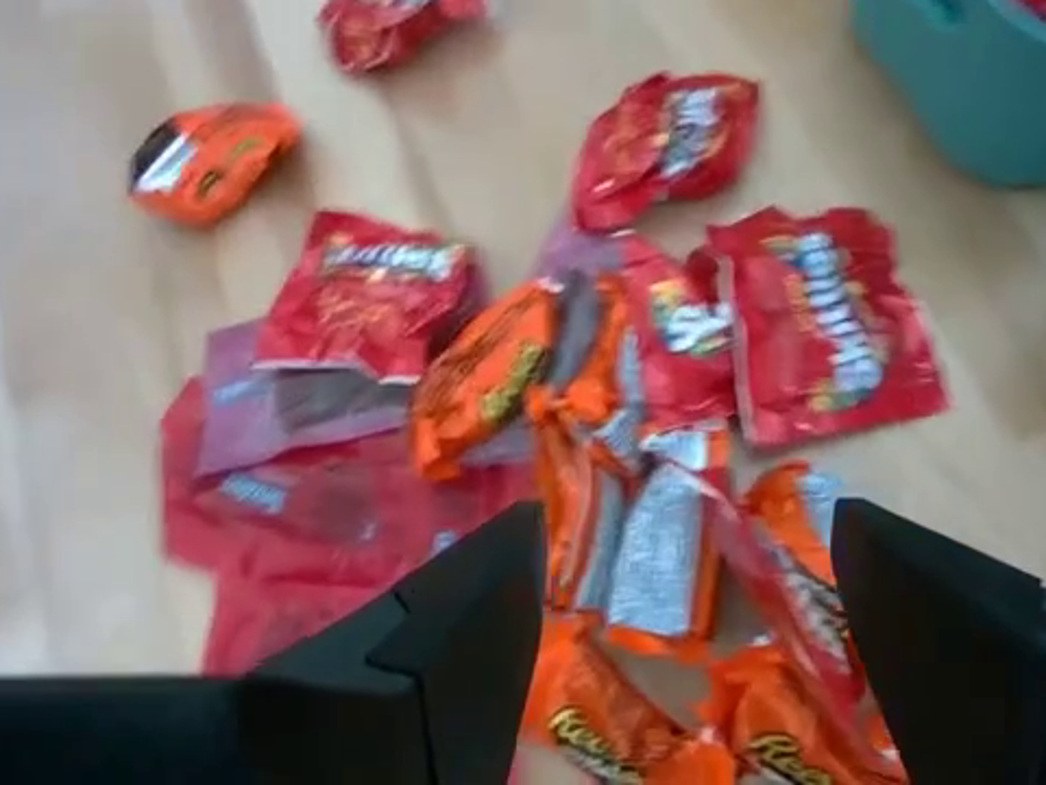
<question>how wide the red candy packet at pixel 667,149 is in centimeters?</question>
<answer>approximately 7.6 centimetres</answer>
<question>Who's farther from the camera here, the red candy packet at pixel 667,149 or the teal bin at pixel 1036,101?</question>
<answer>the red candy packet</answer>
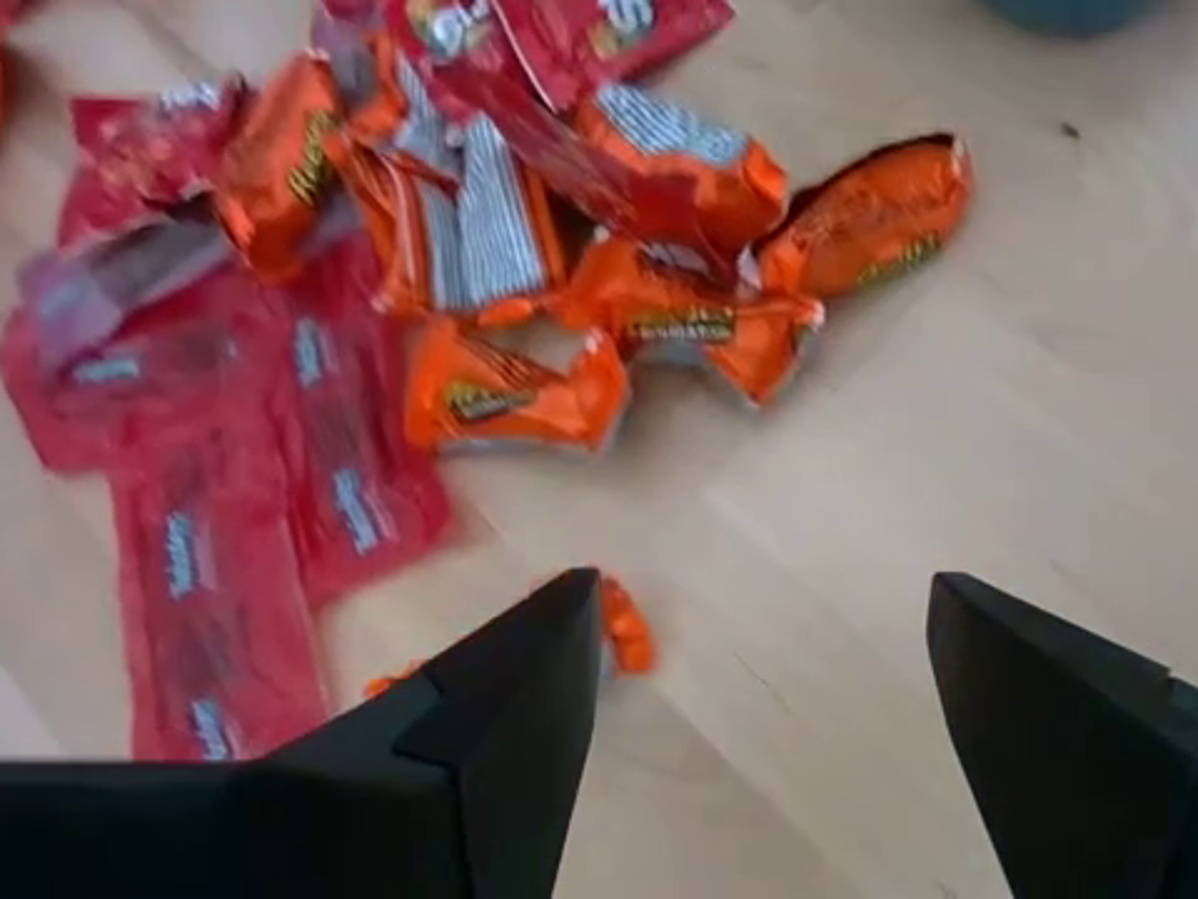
<question>how wide the orange candy at pixel 869,223 is in centimeters?</question>
<answer>approximately 3.1 centimetres</answer>
